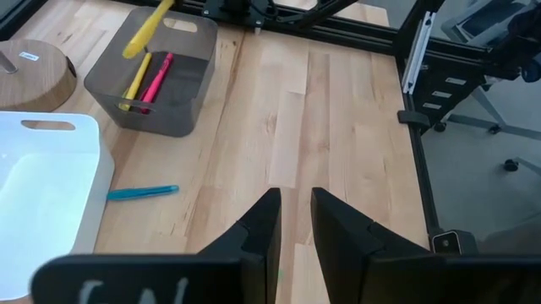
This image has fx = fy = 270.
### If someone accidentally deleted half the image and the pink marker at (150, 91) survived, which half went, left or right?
right

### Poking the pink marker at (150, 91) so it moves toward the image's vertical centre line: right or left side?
left

